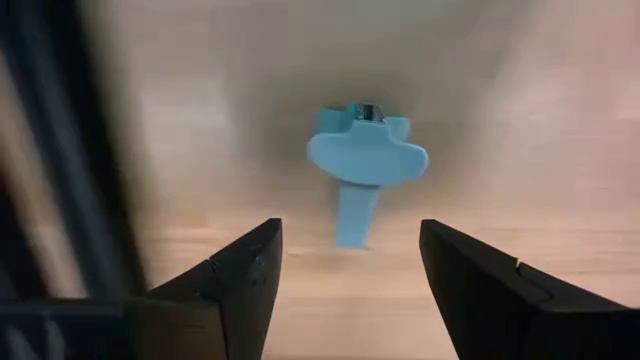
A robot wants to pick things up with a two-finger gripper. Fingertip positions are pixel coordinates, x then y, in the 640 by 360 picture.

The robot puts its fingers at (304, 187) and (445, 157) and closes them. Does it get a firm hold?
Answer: Yes

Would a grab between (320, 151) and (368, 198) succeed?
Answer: No

